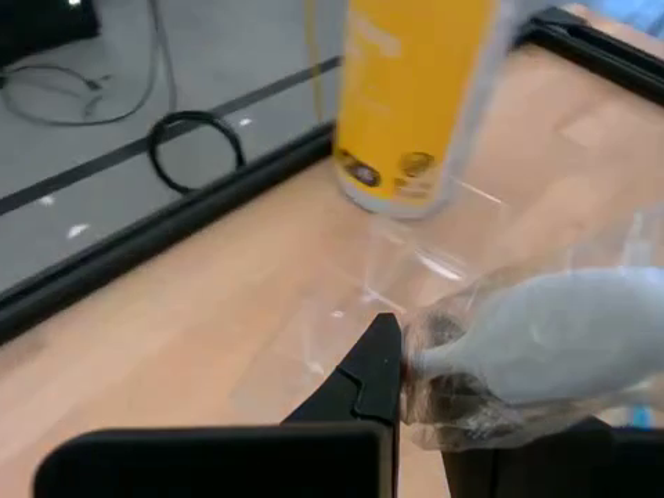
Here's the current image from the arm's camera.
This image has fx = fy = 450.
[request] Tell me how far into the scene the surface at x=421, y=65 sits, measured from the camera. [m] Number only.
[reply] 0.259
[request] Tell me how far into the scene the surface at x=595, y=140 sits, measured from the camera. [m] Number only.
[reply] 0.444
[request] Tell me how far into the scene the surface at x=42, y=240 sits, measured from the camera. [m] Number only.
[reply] 1.387
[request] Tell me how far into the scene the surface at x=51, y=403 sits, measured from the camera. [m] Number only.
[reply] 0.256
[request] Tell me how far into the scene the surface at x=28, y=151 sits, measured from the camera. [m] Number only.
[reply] 1.617
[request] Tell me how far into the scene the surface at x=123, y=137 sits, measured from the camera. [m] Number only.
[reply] 1.689
